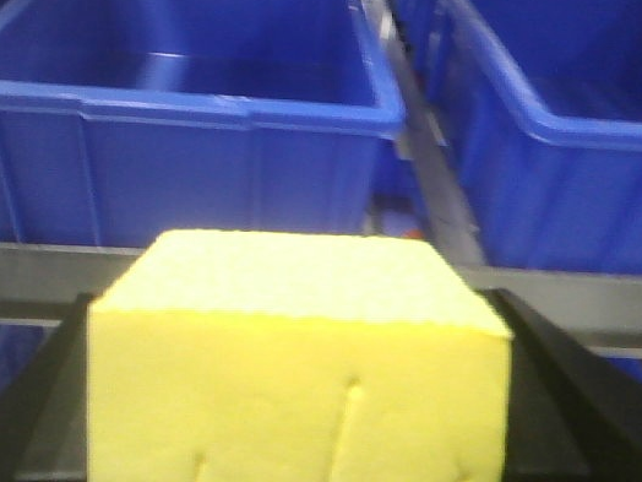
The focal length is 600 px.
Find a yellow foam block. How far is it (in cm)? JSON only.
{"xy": [293, 384], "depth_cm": 7.8}
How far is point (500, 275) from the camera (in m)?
0.55
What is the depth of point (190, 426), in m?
0.08
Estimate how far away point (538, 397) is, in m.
0.09
